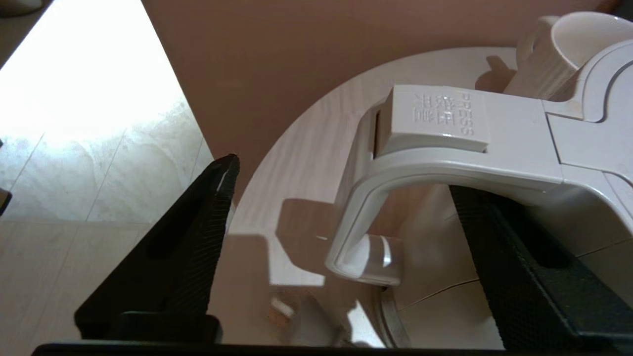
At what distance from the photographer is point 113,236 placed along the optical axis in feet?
3.631

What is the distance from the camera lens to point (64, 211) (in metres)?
1.150

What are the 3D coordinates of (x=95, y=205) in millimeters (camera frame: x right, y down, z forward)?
(-796, 78, 1162)

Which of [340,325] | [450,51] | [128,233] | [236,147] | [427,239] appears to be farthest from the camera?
[128,233]

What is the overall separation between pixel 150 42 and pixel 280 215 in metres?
1.686

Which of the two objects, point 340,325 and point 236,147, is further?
point 236,147

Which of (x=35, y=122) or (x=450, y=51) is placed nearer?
(x=450, y=51)

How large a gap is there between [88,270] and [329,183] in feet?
3.592

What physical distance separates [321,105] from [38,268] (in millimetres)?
1205

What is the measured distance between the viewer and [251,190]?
30.6 cm

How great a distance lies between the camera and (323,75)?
49.9 centimetres

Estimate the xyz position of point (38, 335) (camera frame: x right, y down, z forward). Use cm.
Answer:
(-82.5, 45.0, 96.0)

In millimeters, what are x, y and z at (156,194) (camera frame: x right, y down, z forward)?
(-589, 38, 1189)

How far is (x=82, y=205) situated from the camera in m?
1.159

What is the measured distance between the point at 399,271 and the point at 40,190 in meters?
1.458

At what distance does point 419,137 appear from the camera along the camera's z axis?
10.4 centimetres

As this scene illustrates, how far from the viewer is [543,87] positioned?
297 millimetres

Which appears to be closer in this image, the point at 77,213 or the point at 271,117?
the point at 271,117

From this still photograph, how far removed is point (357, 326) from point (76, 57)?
1877 mm

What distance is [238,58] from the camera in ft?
1.590

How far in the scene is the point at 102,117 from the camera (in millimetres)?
1358

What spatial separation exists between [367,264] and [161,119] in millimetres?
1387

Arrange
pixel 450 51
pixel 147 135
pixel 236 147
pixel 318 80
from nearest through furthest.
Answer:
pixel 450 51 < pixel 318 80 < pixel 236 147 < pixel 147 135
